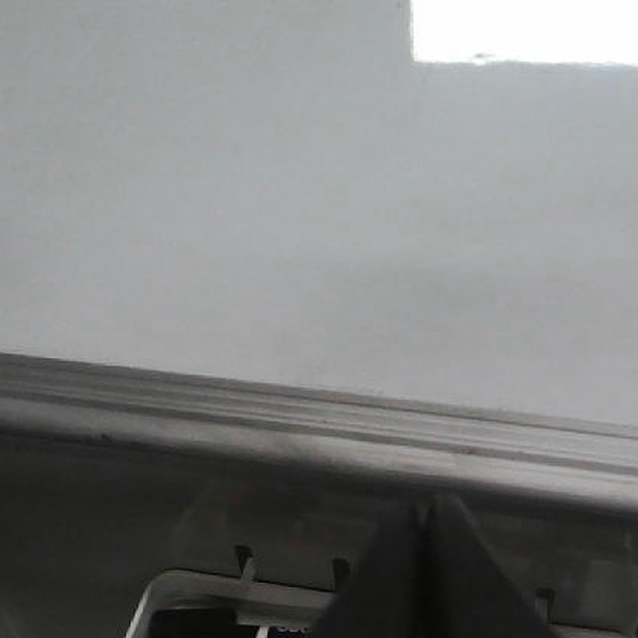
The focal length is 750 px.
Operator: How close are the fingertips to the rail, distance-wise?
Robot: From the fingertips, the distance to the rail comes to 3.4 inches.
